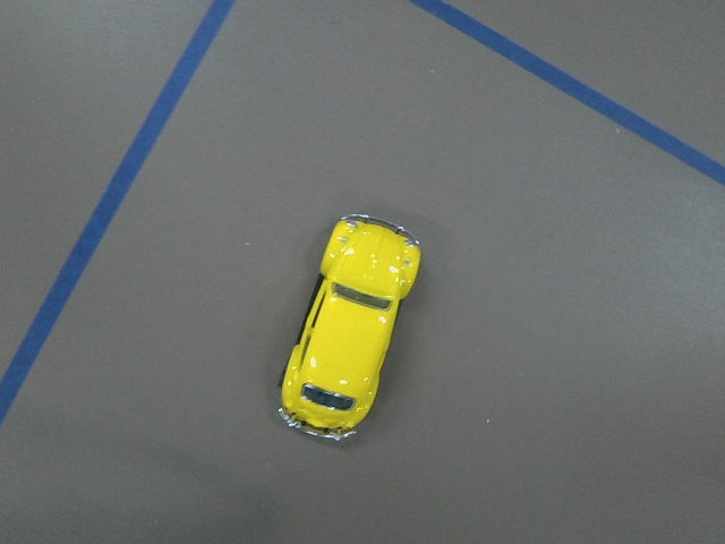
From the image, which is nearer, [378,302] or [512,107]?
[378,302]

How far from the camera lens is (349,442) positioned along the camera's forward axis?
0.285 meters

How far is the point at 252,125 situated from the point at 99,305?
12.4 cm

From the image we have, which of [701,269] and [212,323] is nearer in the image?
[212,323]

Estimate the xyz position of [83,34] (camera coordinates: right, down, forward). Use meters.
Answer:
(-0.146, -0.125, 0.274)

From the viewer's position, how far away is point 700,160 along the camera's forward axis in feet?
0.993

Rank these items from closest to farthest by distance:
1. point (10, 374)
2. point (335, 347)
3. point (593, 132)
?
point (335, 347) → point (10, 374) → point (593, 132)

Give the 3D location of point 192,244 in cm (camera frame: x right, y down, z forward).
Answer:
(-9.0, -1.6, 27.8)

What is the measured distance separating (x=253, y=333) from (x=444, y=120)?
0.514ft

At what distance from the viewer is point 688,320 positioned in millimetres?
303

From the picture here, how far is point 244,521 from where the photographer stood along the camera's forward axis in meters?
0.280

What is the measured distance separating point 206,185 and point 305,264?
0.067m

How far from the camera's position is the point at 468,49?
0.293m

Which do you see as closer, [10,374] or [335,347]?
[335,347]

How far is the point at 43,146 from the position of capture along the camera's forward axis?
271mm

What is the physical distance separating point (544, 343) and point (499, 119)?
5.05 inches

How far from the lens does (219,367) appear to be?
0.279 meters

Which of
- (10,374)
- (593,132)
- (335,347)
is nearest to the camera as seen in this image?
(335,347)

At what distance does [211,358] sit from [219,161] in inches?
4.13

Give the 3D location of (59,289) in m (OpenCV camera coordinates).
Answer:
(-0.157, 0.008, 0.272)

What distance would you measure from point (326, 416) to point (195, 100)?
17.8 cm

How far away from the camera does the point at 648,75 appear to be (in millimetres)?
301

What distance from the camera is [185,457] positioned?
27.8 cm
